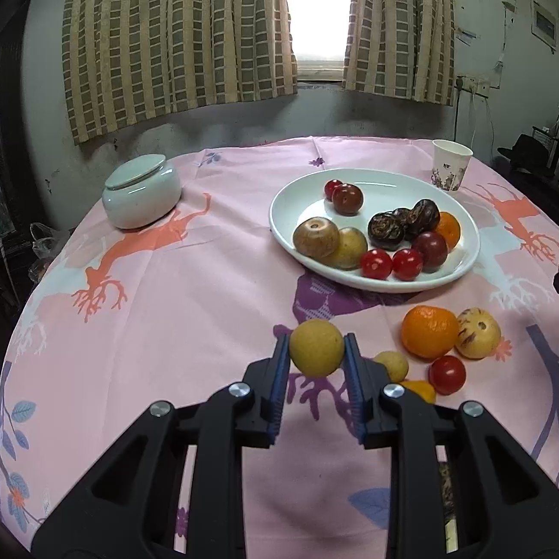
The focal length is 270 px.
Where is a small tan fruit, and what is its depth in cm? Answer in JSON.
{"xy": [478, 329], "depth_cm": 18.6}
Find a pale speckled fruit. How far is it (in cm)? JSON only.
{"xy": [316, 342], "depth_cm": 10.8}
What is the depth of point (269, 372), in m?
0.09
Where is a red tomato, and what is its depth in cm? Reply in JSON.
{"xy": [447, 371], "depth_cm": 16.8}
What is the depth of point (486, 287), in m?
0.26
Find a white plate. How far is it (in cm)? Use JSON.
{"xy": [302, 201], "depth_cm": 34.8}
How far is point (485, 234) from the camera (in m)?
0.32
